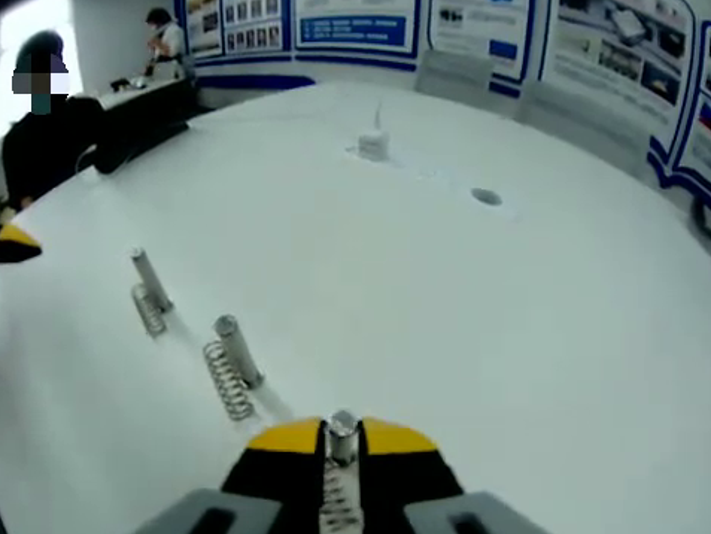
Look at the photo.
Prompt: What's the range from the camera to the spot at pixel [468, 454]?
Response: Maybe 147 millimeters.

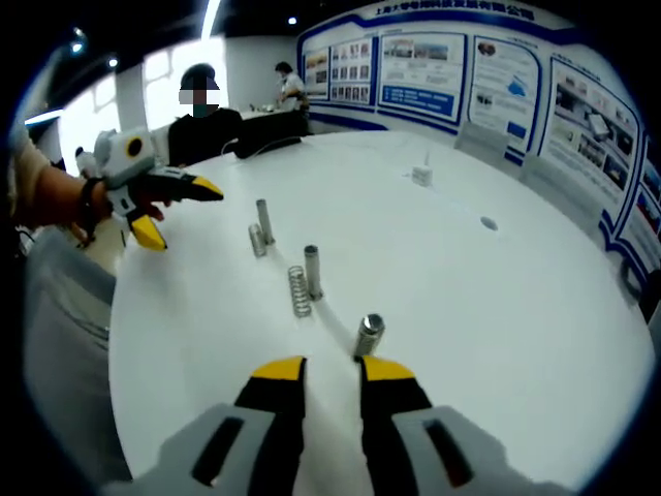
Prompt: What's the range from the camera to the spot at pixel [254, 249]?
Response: Maybe 250 millimeters.

